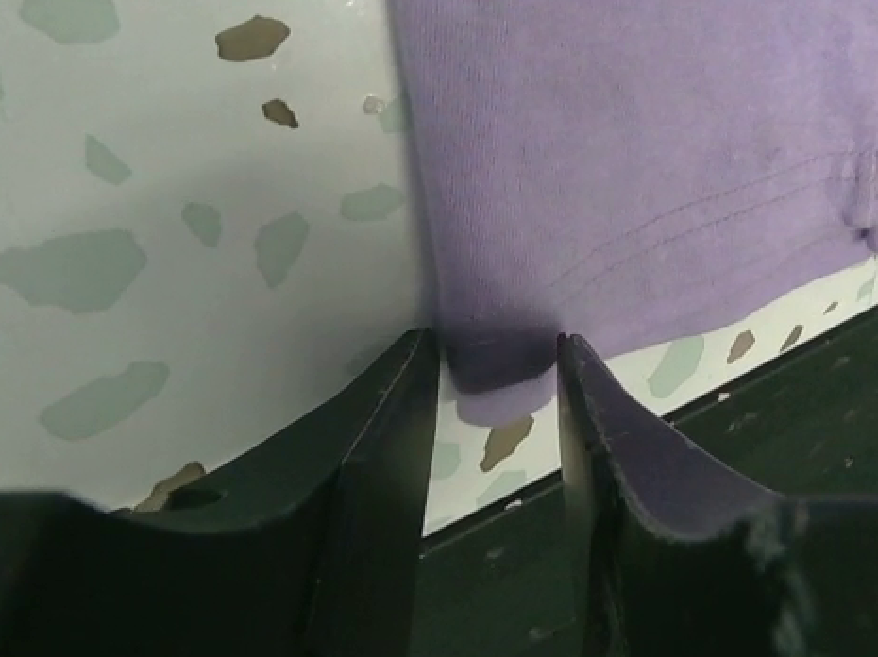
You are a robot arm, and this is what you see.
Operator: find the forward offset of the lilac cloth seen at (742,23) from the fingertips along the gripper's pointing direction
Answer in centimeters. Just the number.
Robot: 4.4
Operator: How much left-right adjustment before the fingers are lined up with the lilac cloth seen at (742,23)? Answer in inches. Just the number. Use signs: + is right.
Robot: 1.9
